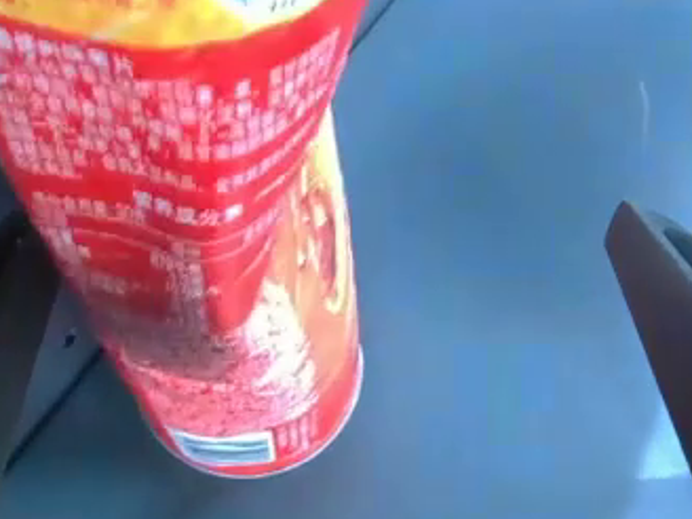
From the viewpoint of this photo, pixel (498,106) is 277 mm away.
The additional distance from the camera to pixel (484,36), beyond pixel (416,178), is 47 mm.
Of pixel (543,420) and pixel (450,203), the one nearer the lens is pixel (543,420).
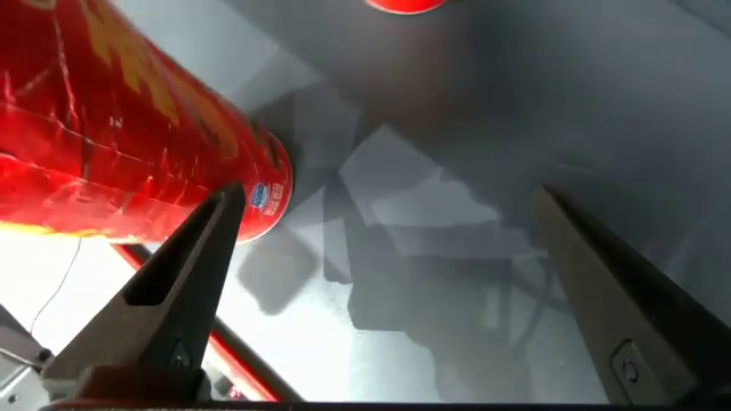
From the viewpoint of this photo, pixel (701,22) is 214 mm away.
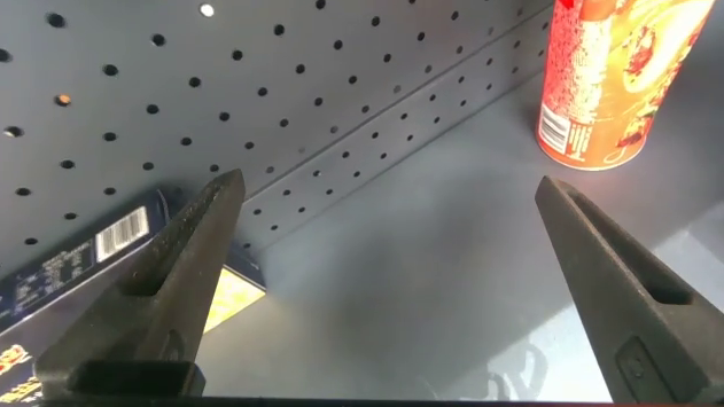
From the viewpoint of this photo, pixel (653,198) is 234 mm away.
